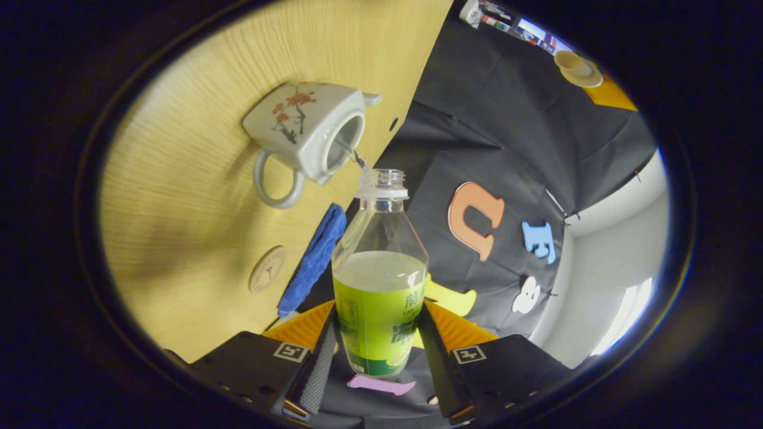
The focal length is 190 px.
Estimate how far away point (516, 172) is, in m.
0.872
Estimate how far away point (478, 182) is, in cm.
80.8
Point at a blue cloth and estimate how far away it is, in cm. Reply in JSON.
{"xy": [316, 258], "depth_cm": 45.0}
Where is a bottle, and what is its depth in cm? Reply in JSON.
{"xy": [380, 258], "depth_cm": 9.8}
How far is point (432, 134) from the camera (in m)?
0.807
